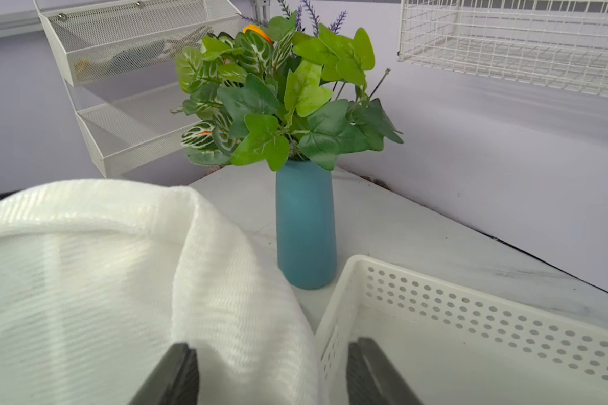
Question: I'm trying to aim at the white cloth seen at [82, 272] — tell me the sideways and up/down shift. (Unit: metres) Digits only. Count left and up as positive.
Answer: [0.055, 0.016]

Question: What distance is the white cloth seen at [82, 272] from the camera at? (Unit: metres) Digits only.
Answer: 0.100

